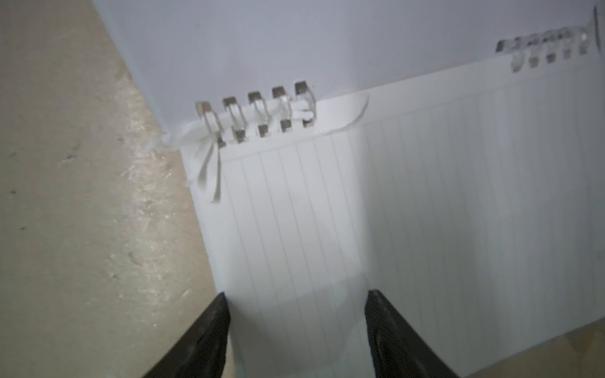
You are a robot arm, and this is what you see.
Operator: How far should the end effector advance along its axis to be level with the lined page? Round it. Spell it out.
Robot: three centimetres
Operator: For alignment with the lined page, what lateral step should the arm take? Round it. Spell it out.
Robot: seven centimetres right
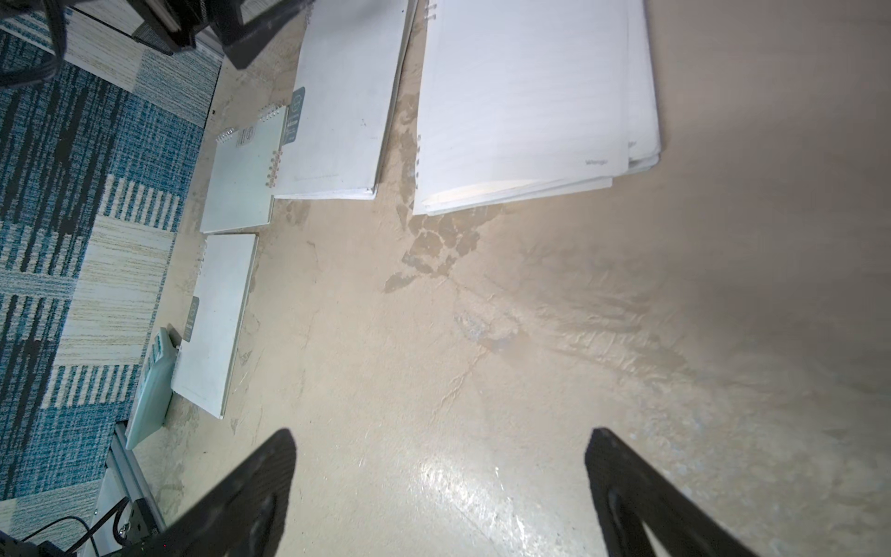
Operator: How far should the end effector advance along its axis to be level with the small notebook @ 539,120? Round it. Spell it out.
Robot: sixteen centimetres
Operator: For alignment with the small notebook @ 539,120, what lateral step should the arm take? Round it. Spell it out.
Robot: six centimetres right
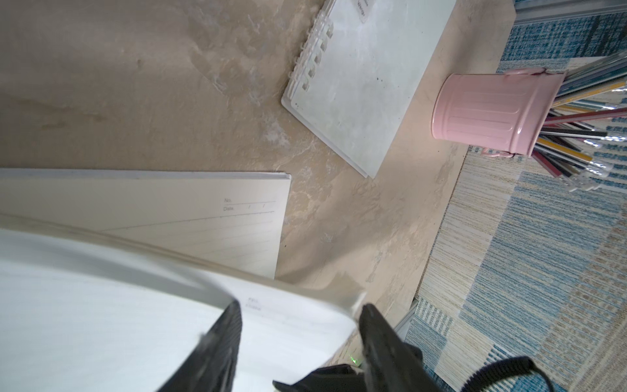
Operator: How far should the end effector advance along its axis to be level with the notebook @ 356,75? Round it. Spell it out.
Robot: fourteen centimetres
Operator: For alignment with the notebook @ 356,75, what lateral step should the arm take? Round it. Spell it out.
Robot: four centimetres right
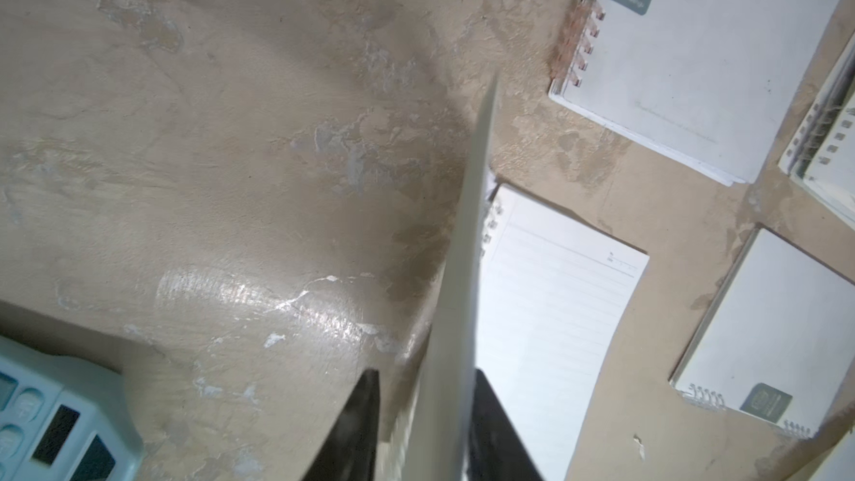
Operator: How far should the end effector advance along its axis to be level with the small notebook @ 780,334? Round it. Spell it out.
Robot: sixteen centimetres
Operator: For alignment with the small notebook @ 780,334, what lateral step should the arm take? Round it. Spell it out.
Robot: thirty-four centimetres right
